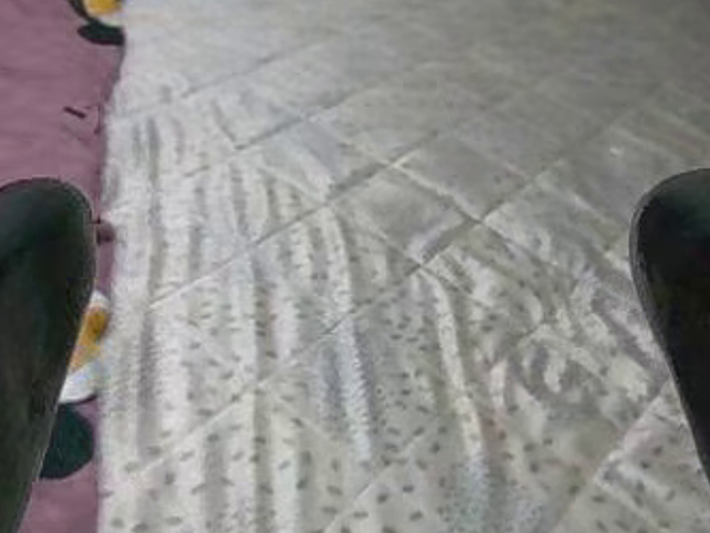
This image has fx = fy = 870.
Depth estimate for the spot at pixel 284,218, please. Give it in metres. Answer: 0.696 m
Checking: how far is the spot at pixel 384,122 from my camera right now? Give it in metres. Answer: 0.847 m
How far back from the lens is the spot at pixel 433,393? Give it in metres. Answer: 0.597 m
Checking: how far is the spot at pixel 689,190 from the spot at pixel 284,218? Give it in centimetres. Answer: 60.7 cm
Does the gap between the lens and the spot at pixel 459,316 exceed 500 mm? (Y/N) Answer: Y
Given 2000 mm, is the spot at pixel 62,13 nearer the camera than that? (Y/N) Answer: Y
